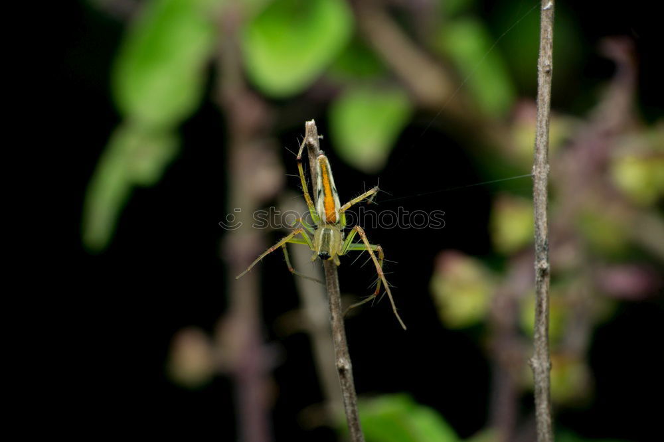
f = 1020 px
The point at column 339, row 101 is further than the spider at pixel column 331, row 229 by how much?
4.1cm.

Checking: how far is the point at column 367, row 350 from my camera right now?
13.4cm.

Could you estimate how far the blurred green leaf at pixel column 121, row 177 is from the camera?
12.8cm.

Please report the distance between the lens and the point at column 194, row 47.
12.5cm.

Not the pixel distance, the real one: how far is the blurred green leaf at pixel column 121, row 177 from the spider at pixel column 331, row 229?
5.0cm.

